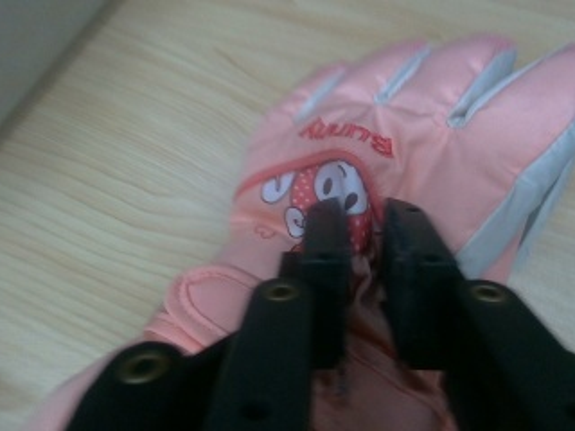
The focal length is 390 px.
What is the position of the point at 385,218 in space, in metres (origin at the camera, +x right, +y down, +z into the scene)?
(0.026, 0.001, 0.100)

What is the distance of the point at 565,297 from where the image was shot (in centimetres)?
15.9

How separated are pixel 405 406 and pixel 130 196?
166 mm

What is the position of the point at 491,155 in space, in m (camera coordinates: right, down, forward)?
(0.062, -0.018, 0.113)

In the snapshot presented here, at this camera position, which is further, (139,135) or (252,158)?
(139,135)

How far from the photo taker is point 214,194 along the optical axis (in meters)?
0.20

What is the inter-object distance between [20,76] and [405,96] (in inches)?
8.16

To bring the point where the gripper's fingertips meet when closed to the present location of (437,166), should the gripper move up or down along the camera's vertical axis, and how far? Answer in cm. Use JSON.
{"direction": "up", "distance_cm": 2.2}

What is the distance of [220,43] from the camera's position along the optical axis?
244 mm

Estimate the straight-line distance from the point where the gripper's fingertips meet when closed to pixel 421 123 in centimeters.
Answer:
5.1

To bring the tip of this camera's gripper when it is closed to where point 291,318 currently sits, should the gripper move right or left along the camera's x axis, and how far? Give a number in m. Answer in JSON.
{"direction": "left", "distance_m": 0.018}

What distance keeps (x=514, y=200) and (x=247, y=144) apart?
139mm

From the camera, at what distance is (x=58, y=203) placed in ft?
0.68

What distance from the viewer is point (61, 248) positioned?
196mm

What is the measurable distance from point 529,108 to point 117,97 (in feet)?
0.70

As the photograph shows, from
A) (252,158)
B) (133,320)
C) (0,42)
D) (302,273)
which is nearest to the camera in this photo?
(302,273)

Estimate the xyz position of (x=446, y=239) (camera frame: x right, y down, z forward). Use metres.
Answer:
(0.045, 0.007, 0.107)

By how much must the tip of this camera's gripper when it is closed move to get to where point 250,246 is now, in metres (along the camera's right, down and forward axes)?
(-0.030, 0.003, 0.008)

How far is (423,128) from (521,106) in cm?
3.1

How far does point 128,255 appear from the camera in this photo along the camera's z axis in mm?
191

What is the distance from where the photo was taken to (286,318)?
6.6cm

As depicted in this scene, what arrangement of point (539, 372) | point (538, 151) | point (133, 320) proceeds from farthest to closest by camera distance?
point (133, 320) → point (538, 151) → point (539, 372)

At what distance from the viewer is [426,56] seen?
157mm

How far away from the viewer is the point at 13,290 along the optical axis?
0.623 ft

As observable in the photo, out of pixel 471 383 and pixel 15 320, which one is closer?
pixel 471 383
